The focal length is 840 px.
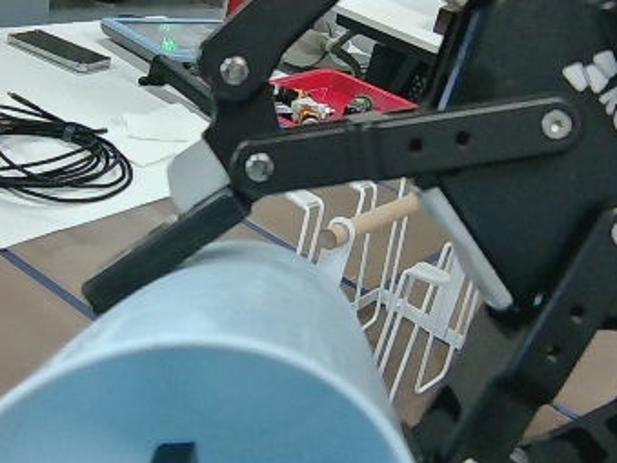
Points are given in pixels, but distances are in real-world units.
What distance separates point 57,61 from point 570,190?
51.01 inches

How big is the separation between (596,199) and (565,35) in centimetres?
3.3

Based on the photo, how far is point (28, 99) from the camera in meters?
1.20

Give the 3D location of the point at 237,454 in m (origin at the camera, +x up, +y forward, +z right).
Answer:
(-0.051, 0.199, -0.016)

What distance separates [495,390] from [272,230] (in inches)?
27.89

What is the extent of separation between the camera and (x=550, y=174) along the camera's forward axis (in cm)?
16.7

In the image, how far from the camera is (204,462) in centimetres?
19.8

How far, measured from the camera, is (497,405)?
17.3 cm

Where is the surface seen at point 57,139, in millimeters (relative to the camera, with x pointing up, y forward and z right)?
(121, 1104, -330)

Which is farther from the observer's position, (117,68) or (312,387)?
(117,68)

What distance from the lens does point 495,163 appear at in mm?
162

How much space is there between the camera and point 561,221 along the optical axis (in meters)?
0.17

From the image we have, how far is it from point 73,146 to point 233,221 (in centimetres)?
99.4

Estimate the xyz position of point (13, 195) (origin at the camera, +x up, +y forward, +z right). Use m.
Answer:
(0.041, 0.963, -0.336)

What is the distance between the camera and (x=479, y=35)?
0.16 metres

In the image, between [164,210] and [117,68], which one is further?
[117,68]

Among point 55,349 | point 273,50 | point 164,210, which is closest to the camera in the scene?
point 273,50

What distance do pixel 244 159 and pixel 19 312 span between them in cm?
55.1

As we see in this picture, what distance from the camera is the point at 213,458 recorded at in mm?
199

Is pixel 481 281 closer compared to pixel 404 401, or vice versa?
pixel 481 281

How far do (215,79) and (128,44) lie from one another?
1.38m

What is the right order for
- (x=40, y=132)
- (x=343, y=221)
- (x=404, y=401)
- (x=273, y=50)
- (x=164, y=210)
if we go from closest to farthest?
(x=273, y=50) → (x=343, y=221) → (x=404, y=401) → (x=164, y=210) → (x=40, y=132)

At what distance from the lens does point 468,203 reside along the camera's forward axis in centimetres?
16.8
